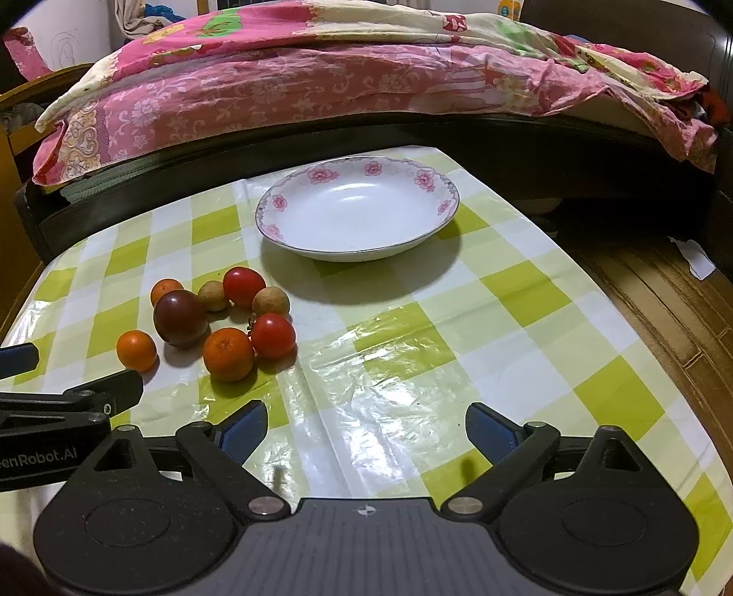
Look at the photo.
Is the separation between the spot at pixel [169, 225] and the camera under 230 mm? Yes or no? No.
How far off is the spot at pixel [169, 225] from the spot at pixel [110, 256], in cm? ~8.5 cm.
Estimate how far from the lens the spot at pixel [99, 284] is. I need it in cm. ~28.0 cm.
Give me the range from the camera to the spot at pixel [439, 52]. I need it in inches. ~14.2 in.
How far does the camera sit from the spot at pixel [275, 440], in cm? ~18.1 cm.
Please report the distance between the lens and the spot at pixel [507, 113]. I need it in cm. ~42.9 cm.
